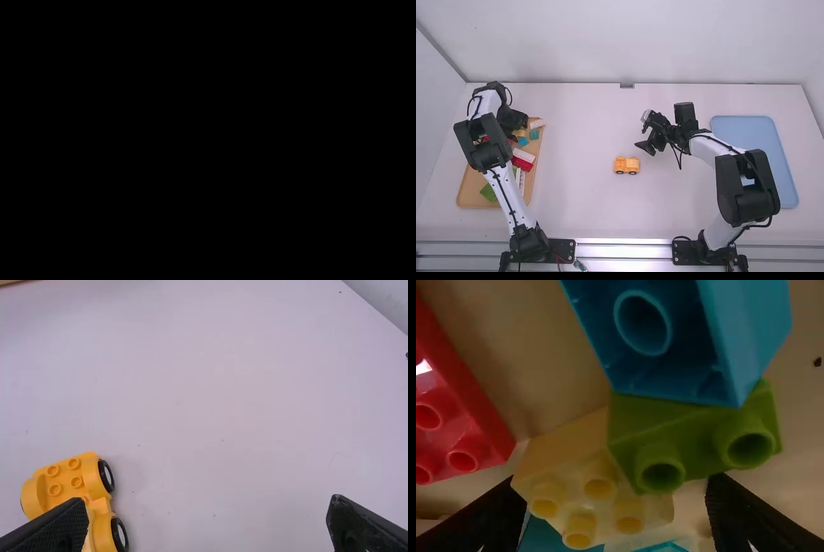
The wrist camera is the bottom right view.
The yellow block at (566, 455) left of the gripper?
Yes.
